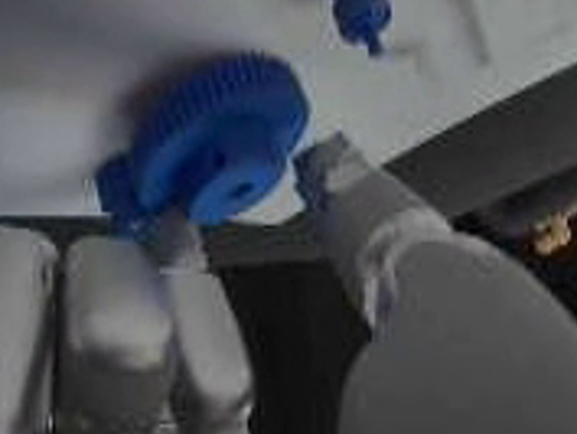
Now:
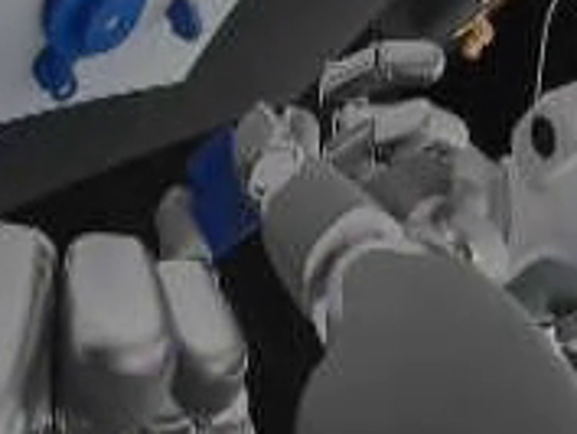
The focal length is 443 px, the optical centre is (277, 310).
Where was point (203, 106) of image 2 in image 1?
[287, 244]
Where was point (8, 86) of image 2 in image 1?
[58, 185]
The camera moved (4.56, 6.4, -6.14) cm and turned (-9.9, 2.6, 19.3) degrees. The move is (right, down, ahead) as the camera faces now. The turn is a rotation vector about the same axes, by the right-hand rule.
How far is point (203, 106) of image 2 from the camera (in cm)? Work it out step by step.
In image 1: (287, 244)
Lens distortion: too large to triangulate
Depth ≈ 46.7 cm
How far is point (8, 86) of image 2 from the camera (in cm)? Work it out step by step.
In image 1: (58, 185)
Lens distortion: too large to triangulate
Depth ≈ 19.7 cm
